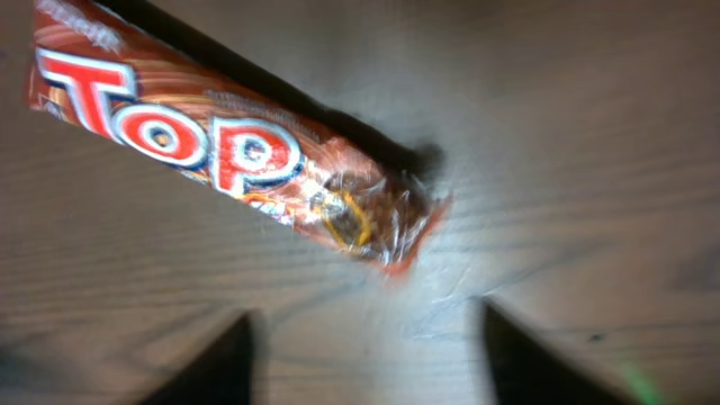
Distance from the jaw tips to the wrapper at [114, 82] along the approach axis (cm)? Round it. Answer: 5 cm
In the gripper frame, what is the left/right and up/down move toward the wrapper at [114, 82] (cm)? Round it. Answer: left by 8 cm, up by 6 cm
